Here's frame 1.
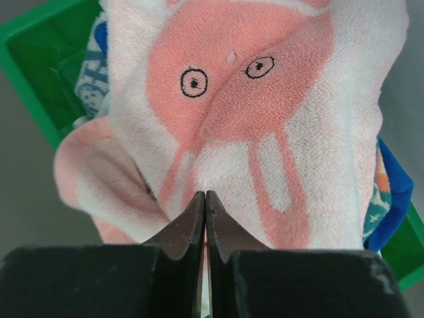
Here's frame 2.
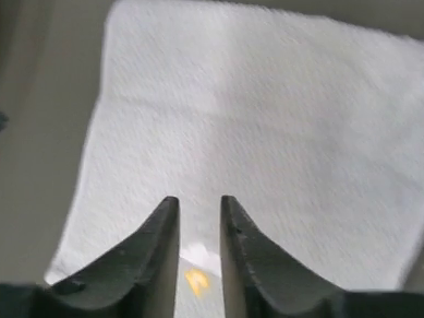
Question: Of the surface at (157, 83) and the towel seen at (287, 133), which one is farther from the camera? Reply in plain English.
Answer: In terms of distance to the camera, between the towel seen at (287, 133) and the surface at (157, 83) the larger belongs to the surface at (157, 83).

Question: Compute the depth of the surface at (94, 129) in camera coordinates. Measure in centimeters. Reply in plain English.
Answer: In camera coordinates, the surface at (94, 129) has a depth of 33.6 cm.

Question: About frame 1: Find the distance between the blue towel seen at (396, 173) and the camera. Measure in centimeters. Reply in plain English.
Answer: The blue towel seen at (396, 173) lies at roughly 19.8 cm from the camera.

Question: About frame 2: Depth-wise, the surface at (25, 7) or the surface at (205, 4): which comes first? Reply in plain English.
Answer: Checking the surface at (25, 7) against the surface at (205, 4), the one with less depth is the surface at (205, 4).

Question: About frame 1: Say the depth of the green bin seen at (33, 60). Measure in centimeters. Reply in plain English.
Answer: Along the camera's viewing axis, the green bin seen at (33, 60) is 22.2 cm out.

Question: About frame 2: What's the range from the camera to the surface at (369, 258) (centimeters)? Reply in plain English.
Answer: Relative to the camera, the surface at (369, 258) sits at a depth of 24.9 cm.

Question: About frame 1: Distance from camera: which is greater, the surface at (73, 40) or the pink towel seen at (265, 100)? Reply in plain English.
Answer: Depth comparison of the surface at (73, 40) and the pink towel seen at (265, 100): the farther is the surface at (73, 40).

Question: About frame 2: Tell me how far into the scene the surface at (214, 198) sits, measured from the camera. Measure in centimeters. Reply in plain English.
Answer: Measured from the camera, the surface at (214, 198) is 29.1 cm away.

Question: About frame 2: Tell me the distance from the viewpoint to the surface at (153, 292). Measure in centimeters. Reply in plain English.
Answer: The surface at (153, 292) sits 7.2 cm from the camera.

